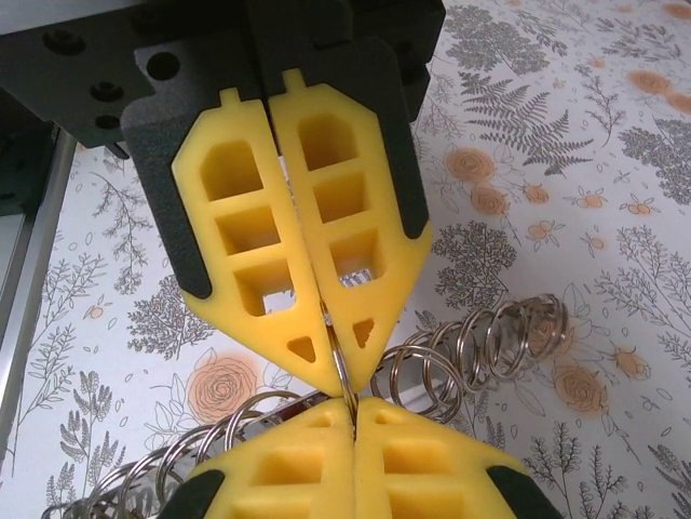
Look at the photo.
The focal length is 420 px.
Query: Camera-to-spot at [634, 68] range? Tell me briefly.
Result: About 43.5 cm from the camera.
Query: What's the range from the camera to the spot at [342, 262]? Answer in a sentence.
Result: I'd say 9.5 cm.
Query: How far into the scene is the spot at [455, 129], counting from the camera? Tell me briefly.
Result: About 37.5 cm.
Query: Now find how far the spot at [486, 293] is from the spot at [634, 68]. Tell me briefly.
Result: Close to 34.2 cm.
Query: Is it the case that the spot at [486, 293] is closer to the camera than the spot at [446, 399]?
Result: nope
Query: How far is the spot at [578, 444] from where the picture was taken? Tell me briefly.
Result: 22.4 cm, roughly.
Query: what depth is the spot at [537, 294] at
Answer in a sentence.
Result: It's about 27.7 cm away.
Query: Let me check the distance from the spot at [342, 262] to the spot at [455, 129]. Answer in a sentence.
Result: They're about 31.8 cm apart.
